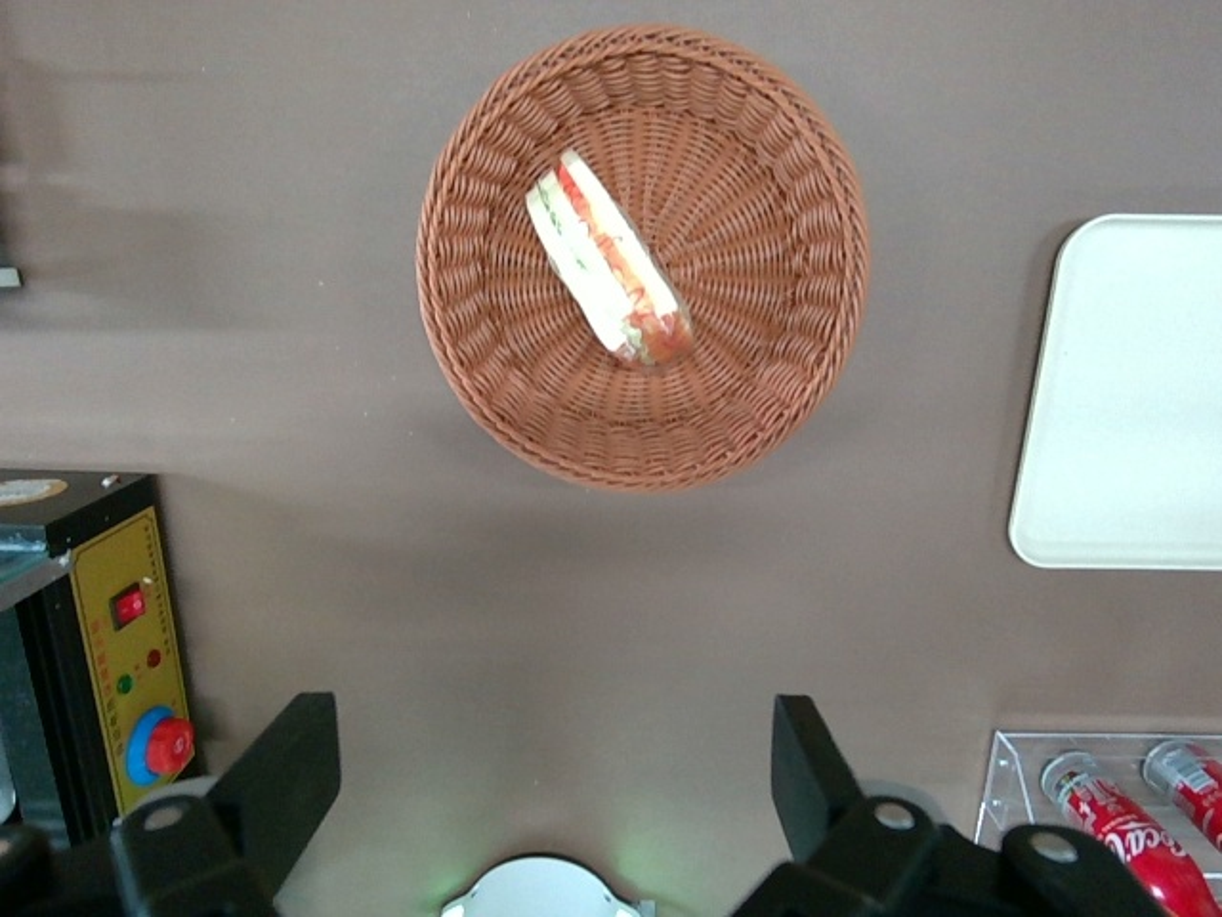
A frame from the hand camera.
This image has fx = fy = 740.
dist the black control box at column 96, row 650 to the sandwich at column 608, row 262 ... 44.4 cm
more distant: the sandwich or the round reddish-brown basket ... the round reddish-brown basket
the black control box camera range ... 51.5 cm
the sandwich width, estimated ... 5.2 cm
